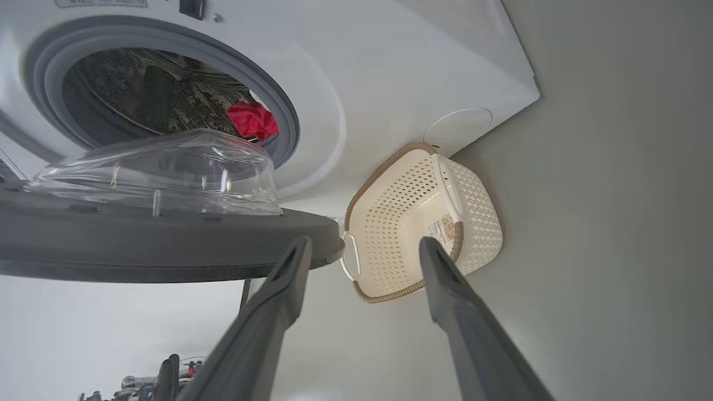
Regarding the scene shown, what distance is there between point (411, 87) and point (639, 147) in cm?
28.4

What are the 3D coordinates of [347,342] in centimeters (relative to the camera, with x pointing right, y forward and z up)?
(-2.5, 84.2, -36.7)

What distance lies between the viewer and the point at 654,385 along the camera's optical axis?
0.281 meters

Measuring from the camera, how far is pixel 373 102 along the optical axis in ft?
1.186

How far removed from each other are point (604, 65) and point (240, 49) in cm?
45.8

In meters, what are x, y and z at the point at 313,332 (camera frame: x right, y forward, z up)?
(-0.159, 1.048, -0.418)

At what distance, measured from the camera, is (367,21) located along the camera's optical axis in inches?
10.22

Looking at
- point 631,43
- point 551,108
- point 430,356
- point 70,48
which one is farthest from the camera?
point 430,356

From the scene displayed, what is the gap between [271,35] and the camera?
280 mm

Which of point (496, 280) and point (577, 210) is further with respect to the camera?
point (496, 280)

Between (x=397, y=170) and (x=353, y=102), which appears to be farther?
(x=397, y=170)

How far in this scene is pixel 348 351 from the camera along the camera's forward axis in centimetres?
83.1

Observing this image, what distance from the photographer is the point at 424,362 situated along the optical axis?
575mm

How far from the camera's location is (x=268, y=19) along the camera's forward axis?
25.0 cm

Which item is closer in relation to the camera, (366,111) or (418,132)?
(366,111)

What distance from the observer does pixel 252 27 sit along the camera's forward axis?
0.883 ft

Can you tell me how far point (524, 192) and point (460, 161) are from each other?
141mm

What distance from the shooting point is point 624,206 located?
0.322 meters

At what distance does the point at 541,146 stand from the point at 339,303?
2.325 feet

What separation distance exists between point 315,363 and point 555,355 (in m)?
0.836

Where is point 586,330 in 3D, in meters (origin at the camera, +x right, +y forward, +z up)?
(0.300, 0.343, -0.139)

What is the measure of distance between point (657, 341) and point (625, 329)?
0.030 m

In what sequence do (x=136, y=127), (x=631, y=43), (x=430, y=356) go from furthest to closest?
(x=430, y=356)
(x=136, y=127)
(x=631, y=43)
